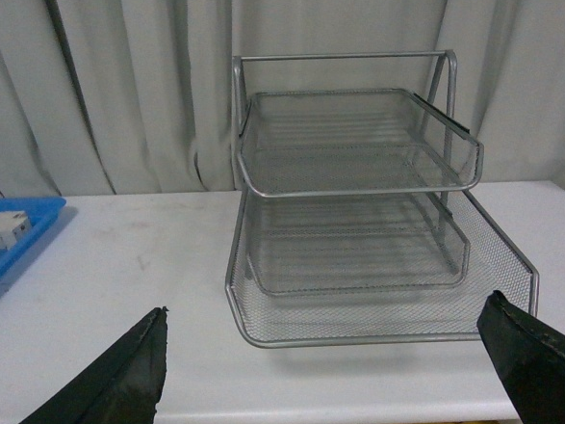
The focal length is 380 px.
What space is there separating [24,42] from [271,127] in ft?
1.29

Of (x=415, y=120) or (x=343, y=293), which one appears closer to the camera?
(x=343, y=293)

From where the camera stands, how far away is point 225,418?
35.0cm

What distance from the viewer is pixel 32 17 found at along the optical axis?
1.821ft

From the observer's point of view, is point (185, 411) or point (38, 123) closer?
point (185, 411)

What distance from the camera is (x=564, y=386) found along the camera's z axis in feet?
0.24

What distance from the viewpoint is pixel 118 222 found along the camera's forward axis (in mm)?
653

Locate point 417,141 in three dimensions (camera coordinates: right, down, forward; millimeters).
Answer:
(240, -126, 688)

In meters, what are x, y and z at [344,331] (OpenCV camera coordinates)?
(0.057, 0.110, 0.350)

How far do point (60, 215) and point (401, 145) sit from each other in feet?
2.04

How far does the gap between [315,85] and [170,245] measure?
13.74 inches

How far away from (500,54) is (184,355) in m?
0.65

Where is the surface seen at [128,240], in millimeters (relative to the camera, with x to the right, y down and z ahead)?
(-246, 45, 606)

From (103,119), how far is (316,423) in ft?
1.85

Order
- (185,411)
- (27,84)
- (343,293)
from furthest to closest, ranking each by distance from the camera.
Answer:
(27,84), (343,293), (185,411)

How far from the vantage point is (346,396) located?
0.36 m

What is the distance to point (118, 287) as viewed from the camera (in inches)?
20.22

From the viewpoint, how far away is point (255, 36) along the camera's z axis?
0.59 metres

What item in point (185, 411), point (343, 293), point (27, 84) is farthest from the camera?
point (27, 84)

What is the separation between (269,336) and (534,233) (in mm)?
479

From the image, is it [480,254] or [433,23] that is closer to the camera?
[480,254]

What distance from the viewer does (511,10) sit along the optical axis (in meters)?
0.59

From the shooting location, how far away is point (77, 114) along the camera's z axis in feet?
2.10
